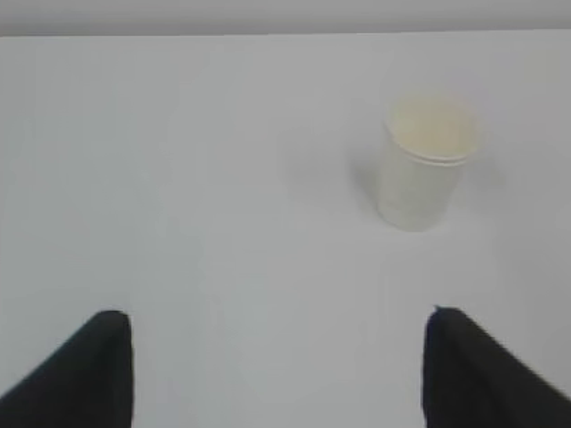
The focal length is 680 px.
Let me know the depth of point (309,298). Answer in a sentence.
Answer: The camera is 0.491 meters from point (309,298).
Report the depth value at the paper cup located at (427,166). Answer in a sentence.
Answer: That's 0.484 meters.
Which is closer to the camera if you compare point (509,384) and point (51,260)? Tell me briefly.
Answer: Point (509,384), I think.
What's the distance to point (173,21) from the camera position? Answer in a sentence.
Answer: The depth is 0.740 meters.
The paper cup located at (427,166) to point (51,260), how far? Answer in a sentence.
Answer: That's roughly 0.282 meters.
